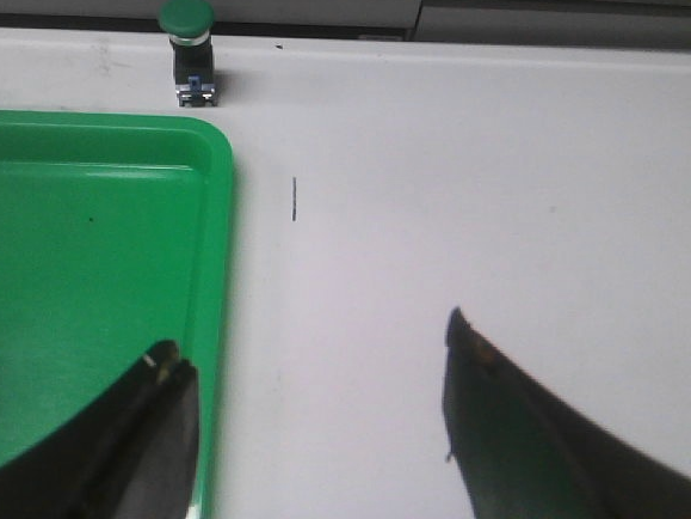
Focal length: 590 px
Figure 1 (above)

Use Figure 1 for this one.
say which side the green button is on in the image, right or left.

Left.

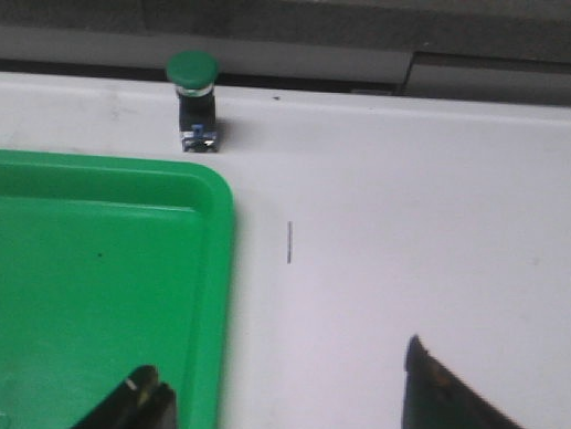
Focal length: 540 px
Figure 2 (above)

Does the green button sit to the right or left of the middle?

Left.

